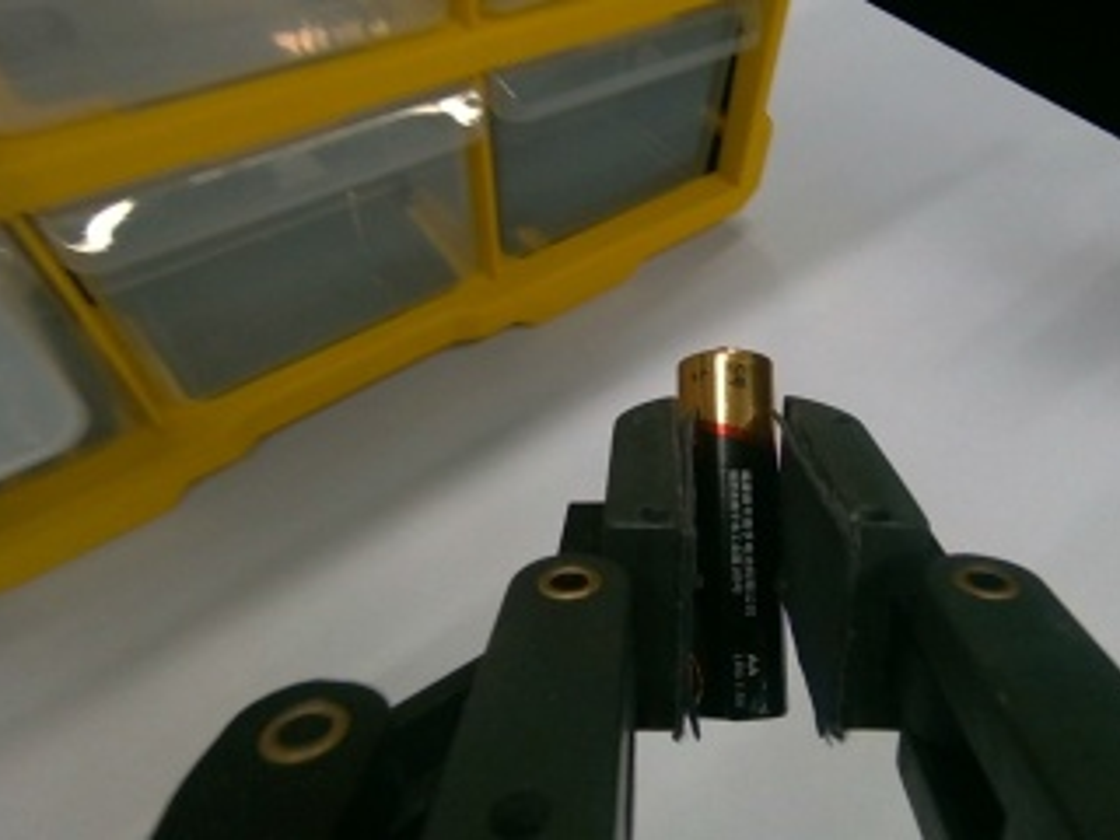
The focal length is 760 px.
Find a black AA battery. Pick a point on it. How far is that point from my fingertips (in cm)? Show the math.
Where the fingertips would meet: pixel (716, 470), depth ≈ 11.4 cm
Black AA battery: pixel (726, 383), depth ≈ 10.6 cm
Forward = object depth - fingertip depth = 10.6 - 11.4 = -0.8 cm
Right of the fingertips ≈ 0.1 cm
Down from the fingertips ≈ -1.3 cm
Straight-line distance = √(forward² + right² + down²) = √((-0.8)² + 0.1² + (-1.3)²) = 1.5 cm
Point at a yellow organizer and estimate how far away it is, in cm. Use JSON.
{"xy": [225, 218], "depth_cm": 19.3}
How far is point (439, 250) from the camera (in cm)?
26.9
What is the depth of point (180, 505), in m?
0.25
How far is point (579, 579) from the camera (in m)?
0.07
